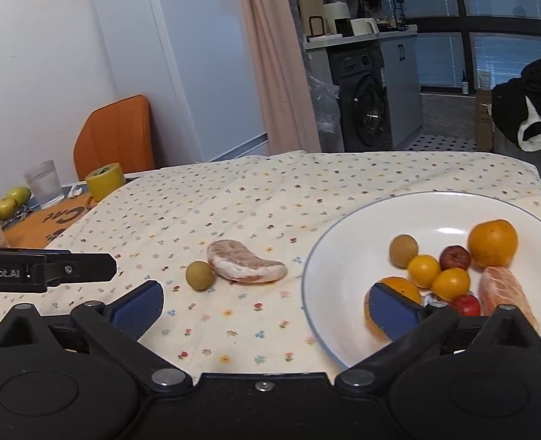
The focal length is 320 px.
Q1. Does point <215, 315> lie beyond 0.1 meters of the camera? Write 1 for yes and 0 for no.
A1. 1

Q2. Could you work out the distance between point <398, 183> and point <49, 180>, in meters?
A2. 0.733 meters

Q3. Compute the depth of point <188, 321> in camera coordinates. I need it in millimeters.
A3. 255 millimeters

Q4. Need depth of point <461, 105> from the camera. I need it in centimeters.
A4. 211.8 centimeters

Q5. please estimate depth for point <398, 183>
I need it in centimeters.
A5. 38.1 centimeters

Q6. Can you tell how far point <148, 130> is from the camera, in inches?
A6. 42.3 inches

